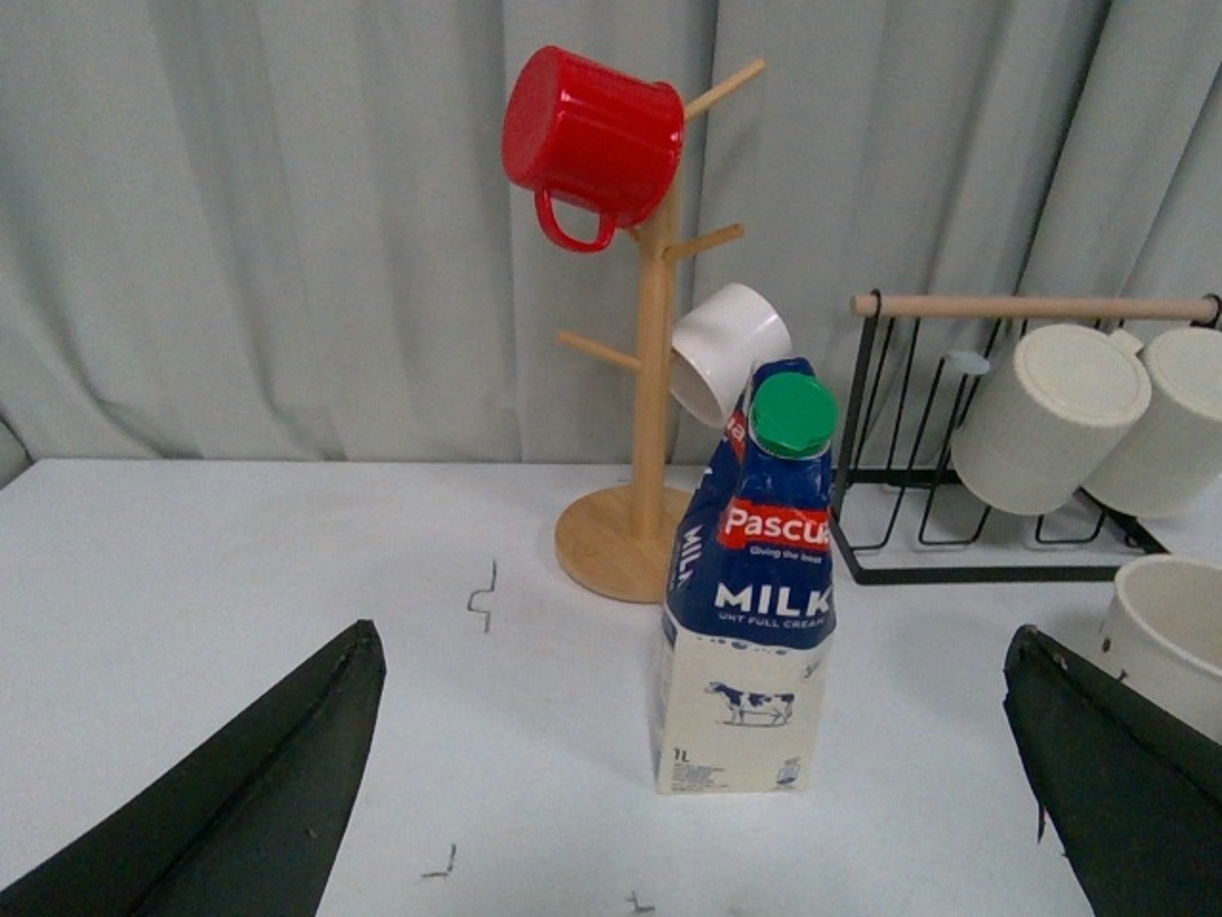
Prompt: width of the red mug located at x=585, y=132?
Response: about 8.8 cm

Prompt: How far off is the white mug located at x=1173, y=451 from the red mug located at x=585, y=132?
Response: about 38.2 cm

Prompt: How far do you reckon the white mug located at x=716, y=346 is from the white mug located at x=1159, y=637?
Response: about 26.9 cm

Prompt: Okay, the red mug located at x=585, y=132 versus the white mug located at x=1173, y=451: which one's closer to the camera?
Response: the red mug

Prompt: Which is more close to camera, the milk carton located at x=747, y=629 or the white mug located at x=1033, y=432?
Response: the milk carton

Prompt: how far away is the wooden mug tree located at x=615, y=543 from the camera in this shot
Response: about 52.5 cm

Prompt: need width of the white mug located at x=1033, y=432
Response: about 7.6 cm

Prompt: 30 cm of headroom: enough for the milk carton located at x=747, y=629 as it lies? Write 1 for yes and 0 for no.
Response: 1

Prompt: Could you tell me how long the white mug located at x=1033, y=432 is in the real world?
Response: about 12.8 cm

